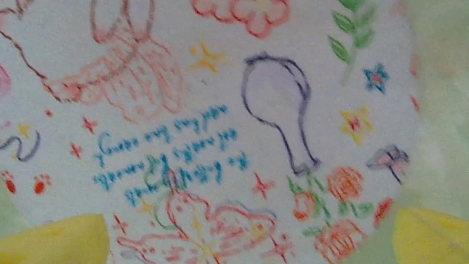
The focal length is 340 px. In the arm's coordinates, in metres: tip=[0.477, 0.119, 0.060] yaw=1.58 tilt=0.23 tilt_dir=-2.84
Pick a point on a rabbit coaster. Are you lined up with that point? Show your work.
Rabbit coaster: at (199, 85)
Going straight down, the gripper lands at: (256, 162)
Gap right in the image ~ -0.021 m
Gap up in the image ~ 0.032 m
Image right, in the arm's axes = (cos(yaw), sin(yaw)) = (cos(1.58), sin(1.58)) = (-0.009, 1.000)
Image up, in the arm's axes = (-sin(yaw), cos(yaw)) = (-1.000, -0.009)
Move = gap right * image right + gap up * image up = -0.021 * (-0.009, 1.000) + 0.032 * (-1.000, -0.009) = (-0.032, -0.021) m
Target = tip + move = (0.477, 0.119) + (-0.032, -0.021) = (0.445, 0.098) m
Length of the move = sqrt((-0.032)**2 + (-0.021)**2) = 0.038 m
Lined up (within 0.02 m)? 0.038 >= 0.02, so no
